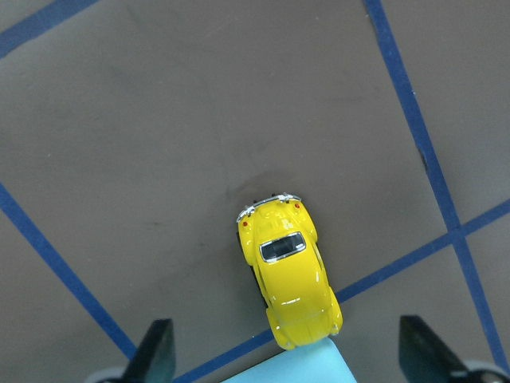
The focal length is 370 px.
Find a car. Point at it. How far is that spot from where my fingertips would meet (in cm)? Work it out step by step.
Where the fingertips would meet: pixel (283, 325), depth ≈ 16.0 cm
Car: pixel (276, 234), depth ≈ 21.0 cm
Ahead = object depth - fingertip depth = 21.0 - 16.0 = 5.0 cm
Right of the fingertips ≈ 0.0 cm
Down from the fingertips ≈ -3.3 cm
Distance = √(ahead² + right² + down²) = √(5.0² + 0.0² + (-3.3)²) = 6.0 cm
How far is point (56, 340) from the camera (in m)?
0.247
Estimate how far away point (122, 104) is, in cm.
20.7
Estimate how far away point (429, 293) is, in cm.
27.3
